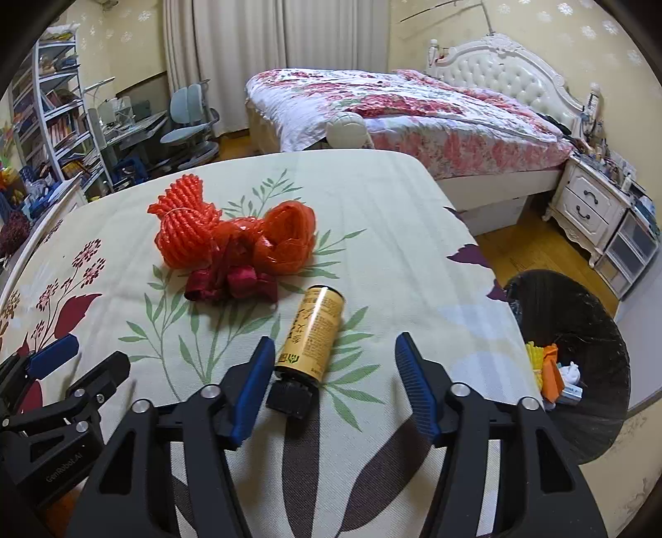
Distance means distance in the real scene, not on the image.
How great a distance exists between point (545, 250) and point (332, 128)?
4.681 ft

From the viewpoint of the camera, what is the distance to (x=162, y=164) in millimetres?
1962

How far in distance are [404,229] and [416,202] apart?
0.052m

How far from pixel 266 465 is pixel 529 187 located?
1.546 meters

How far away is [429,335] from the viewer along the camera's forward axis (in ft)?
0.474

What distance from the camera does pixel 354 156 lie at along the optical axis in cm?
31.5

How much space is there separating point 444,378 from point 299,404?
0.067 meters

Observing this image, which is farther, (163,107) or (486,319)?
(163,107)

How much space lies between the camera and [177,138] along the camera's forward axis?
1611 mm

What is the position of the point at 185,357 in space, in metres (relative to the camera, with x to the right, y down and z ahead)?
(-0.091, 0.048, 0.131)

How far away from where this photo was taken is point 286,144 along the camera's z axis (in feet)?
1.804

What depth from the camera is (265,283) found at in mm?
148

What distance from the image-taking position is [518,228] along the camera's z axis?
4.094 feet

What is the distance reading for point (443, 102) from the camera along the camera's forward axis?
0.704 m

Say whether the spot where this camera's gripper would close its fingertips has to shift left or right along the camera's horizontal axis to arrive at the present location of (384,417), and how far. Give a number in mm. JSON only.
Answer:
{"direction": "right", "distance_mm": 24}

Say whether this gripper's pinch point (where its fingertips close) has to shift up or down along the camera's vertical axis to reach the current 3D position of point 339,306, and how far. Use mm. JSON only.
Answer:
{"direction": "up", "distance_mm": 21}

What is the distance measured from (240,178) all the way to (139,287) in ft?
0.588

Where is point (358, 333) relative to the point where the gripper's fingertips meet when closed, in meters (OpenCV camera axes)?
(0.013, -0.005, 0.017)

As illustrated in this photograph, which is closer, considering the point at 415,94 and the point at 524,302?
the point at 524,302

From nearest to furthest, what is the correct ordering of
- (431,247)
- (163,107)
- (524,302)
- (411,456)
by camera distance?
(411,456) → (431,247) → (524,302) → (163,107)

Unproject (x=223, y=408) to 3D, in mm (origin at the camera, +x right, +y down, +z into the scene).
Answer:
(-36, 42, 69)

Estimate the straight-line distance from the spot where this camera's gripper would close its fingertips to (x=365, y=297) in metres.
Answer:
0.045

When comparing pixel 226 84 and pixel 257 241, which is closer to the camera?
pixel 257 241

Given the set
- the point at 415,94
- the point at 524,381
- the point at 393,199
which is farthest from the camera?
the point at 415,94

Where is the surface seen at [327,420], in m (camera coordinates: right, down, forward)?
(-0.003, 0.070, 0.113)

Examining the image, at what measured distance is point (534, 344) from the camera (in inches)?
11.27

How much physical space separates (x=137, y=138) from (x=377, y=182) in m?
2.098
